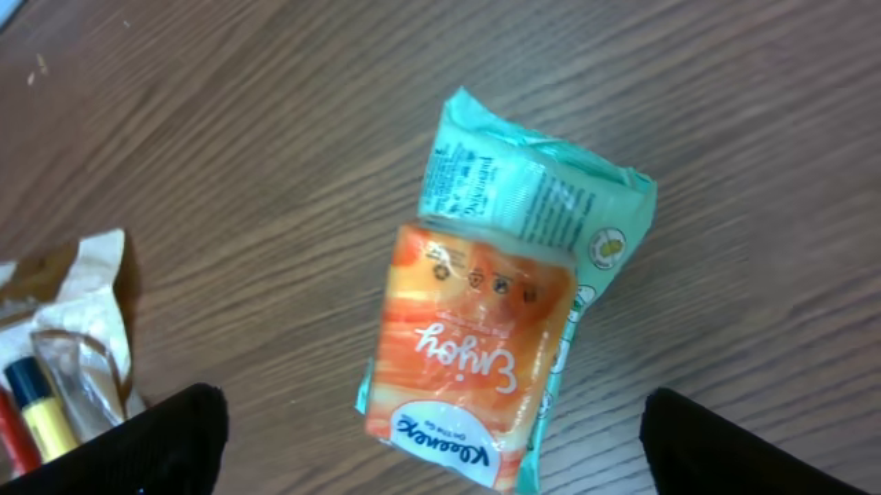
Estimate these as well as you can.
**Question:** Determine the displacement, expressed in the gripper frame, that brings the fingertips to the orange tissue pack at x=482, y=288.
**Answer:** Right: 0.5 inches, up: 0.3 inches, forward: 1.5 inches.

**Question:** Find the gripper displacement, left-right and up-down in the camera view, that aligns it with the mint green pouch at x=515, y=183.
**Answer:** Right: 1.0 inches, up: 1.2 inches.

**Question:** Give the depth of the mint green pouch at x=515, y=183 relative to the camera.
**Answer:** Around 5.5 inches.

